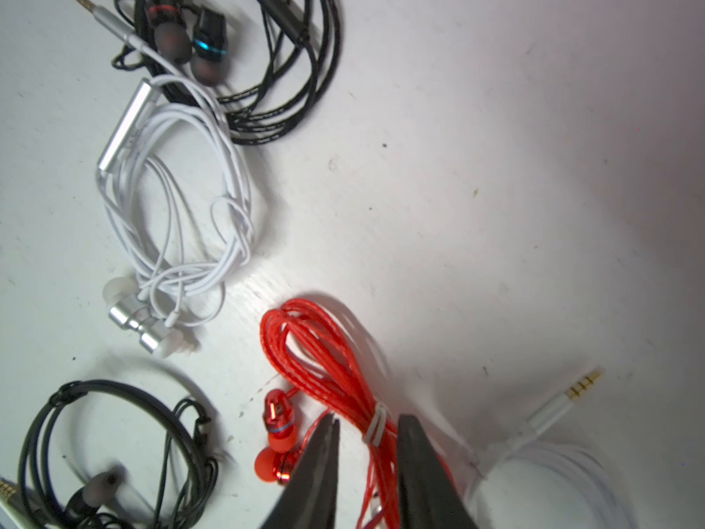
I need the actual distance from the spot at x=246, y=493 to the spot at x=14, y=173, not the on-screen one. I need it in cm.
Answer: 17.2
Is the spot at x=131, y=394 less than 5 centimetres away from where the picture was taken?
Answer: No
depth from camera for the spot at x=631, y=392
I need it in cm.
Answer: 10.1
